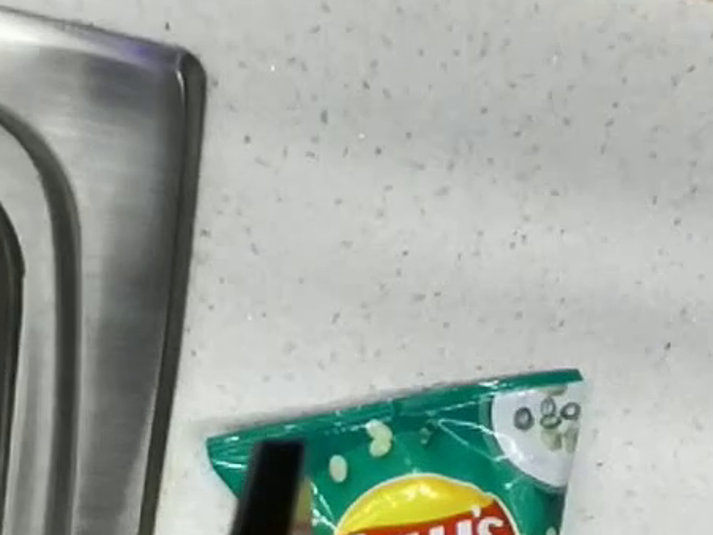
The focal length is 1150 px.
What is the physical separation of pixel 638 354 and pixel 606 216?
0.054 metres

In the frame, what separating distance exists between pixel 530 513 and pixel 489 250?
0.285 ft

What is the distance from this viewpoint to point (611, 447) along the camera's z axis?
1.342 ft

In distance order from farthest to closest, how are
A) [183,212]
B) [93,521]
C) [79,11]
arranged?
1. [93,521]
2. [183,212]
3. [79,11]

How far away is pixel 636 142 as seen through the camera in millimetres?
363

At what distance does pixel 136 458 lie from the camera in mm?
385

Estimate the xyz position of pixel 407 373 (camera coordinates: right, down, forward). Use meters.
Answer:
(0.017, 0.036, 0.387)

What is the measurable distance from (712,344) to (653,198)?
62 millimetres

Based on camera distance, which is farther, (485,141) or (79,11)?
(485,141)

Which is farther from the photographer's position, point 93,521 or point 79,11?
point 93,521

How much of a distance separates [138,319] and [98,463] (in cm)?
5.5

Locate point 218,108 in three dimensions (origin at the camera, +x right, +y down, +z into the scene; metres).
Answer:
(-0.040, -0.046, 0.344)

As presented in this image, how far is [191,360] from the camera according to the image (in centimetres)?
37.6

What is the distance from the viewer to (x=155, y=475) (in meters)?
0.390

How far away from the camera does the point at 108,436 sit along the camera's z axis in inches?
14.98

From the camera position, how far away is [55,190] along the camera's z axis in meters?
0.347

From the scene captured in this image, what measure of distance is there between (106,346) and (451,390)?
0.373 ft

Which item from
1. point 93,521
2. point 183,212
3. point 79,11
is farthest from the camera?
point 93,521

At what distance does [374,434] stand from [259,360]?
4.5cm

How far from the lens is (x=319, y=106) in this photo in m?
0.347

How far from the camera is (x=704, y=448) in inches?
16.30

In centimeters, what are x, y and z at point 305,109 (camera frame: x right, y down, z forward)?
(-1.5, -4.7, 34.7)
